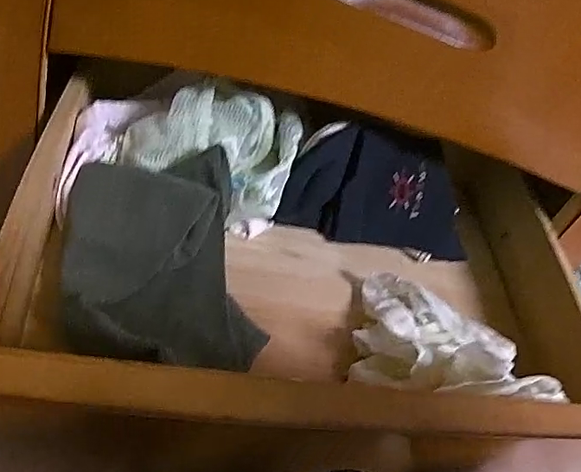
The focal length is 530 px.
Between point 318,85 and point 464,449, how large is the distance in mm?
206

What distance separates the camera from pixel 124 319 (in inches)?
9.56

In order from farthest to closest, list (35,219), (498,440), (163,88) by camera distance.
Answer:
(163,88) > (35,219) > (498,440)

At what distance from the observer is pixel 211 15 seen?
0.845 feet

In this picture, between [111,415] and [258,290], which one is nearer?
[111,415]

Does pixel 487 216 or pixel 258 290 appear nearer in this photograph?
pixel 258 290

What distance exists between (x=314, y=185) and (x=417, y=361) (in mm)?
128

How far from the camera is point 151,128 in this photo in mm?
296

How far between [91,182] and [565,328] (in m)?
0.32

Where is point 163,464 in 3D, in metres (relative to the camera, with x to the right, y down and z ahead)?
(-0.048, 0.082, 0.177)

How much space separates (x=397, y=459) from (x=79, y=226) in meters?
0.20

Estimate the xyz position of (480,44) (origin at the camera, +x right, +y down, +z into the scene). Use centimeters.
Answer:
(10.4, -11.4, 27.6)

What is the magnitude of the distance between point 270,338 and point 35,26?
0.21 m

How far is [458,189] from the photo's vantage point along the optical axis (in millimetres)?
480

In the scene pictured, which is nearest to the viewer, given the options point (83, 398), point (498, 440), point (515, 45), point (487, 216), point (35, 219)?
point (83, 398)

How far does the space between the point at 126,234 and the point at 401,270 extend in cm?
19.7

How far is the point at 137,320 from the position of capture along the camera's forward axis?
0.25 metres

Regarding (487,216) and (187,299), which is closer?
(187,299)

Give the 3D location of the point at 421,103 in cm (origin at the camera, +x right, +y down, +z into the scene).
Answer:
(7.6, -8.2, 30.5)

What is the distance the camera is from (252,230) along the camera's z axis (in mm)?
344

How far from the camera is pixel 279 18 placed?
263mm

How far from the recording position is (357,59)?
28.3cm

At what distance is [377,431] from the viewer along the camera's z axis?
0.17 m
